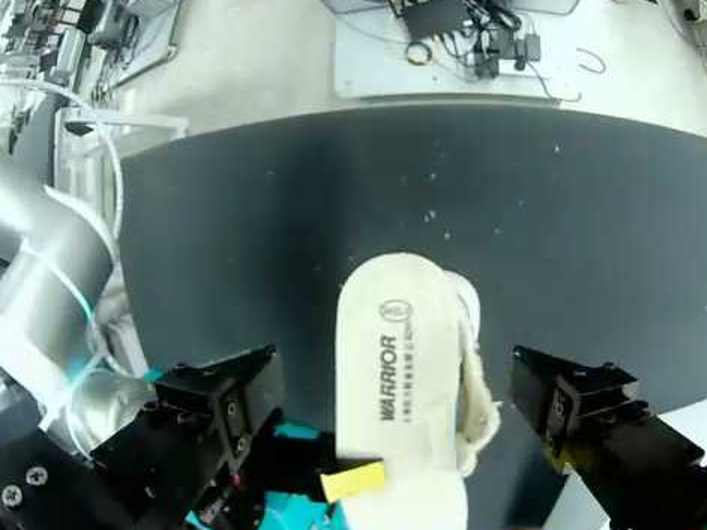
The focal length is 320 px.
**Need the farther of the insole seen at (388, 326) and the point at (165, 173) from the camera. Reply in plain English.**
I'd go with the point at (165, 173).

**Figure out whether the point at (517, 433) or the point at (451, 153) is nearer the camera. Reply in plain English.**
It's the point at (451, 153).

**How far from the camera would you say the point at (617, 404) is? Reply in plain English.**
I'd say 0.054 meters.

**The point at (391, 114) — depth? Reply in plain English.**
Looks like 0.278 meters.

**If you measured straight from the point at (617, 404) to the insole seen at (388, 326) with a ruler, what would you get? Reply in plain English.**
The distance is about 0.120 meters.

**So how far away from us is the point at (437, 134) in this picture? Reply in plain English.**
Roughly 0.270 meters.

